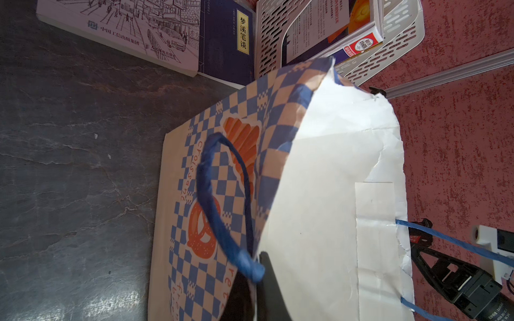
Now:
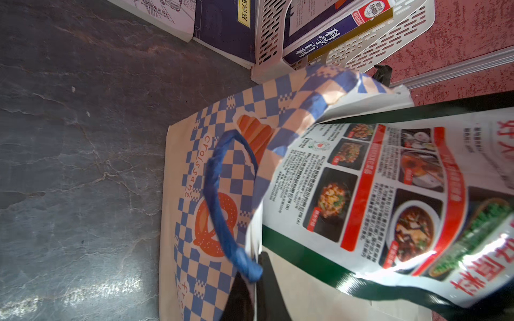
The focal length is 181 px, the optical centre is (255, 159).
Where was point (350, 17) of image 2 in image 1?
[342, 51]
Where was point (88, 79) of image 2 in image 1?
[108, 125]
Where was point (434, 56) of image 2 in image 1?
[428, 63]
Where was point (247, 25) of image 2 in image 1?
[246, 52]
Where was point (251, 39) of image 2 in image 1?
[251, 65]
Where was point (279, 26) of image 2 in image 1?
[277, 54]
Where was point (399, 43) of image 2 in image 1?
[392, 56]
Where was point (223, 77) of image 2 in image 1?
hidden
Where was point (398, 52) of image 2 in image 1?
[392, 63]
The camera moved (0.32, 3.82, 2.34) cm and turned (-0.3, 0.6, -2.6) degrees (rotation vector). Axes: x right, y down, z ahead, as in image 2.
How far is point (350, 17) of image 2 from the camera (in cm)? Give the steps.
Match in image 1: (342, 51)
Lens distortion: small, but non-square pixels can throw off triangulation
Depth by eye ≈ 26.4 cm
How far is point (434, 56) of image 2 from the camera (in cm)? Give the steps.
Match in image 1: (428, 63)
Lens distortion: small, but non-square pixels can throw off triangulation
Depth by eye ≈ 61.5 cm
